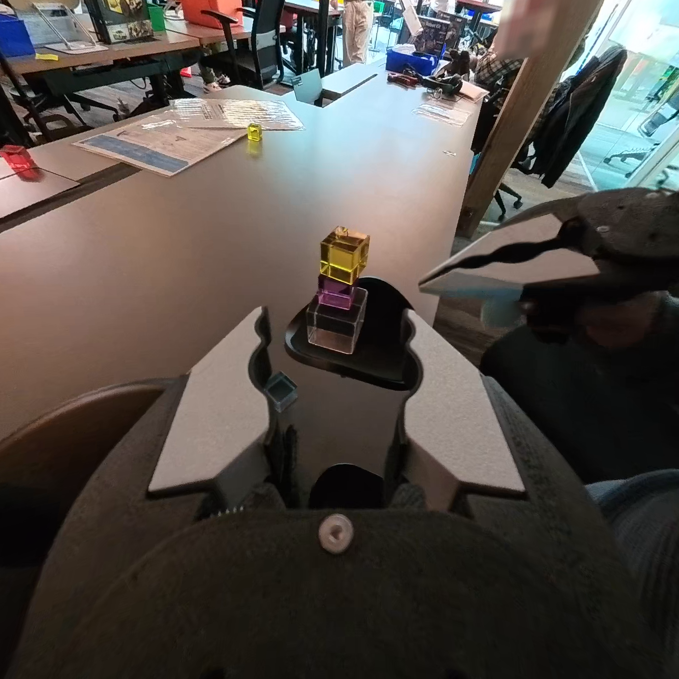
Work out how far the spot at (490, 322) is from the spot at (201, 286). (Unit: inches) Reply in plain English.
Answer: Straight-line distance, the spot at (490, 322) to the spot at (201, 286): 13.0 inches.
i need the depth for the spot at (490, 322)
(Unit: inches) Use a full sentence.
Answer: From the viewpoint of this photo, the spot at (490, 322) is 8.6 inches away.
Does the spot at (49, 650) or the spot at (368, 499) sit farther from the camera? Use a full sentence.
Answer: Checking the spot at (49, 650) against the spot at (368, 499), the farther from the camera turns out to be the spot at (368, 499).
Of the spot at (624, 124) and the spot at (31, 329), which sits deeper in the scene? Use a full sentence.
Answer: Given the spot at (624, 124) and the spot at (31, 329), the farther one from the lens is the spot at (624, 124).
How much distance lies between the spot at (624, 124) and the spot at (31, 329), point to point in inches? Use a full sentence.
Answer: The straight-line distance between the spot at (624, 124) and the spot at (31, 329) is 234.1 inches.
